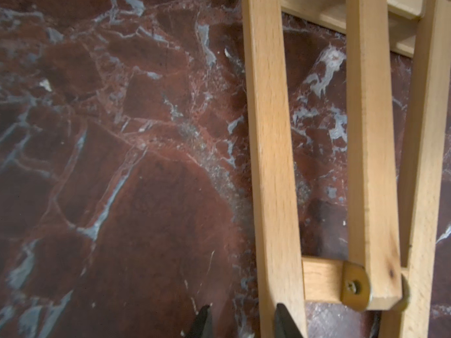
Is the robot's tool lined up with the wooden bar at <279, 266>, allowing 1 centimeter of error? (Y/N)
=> N
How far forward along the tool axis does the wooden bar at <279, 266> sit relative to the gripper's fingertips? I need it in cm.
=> around 1.1 centimeters
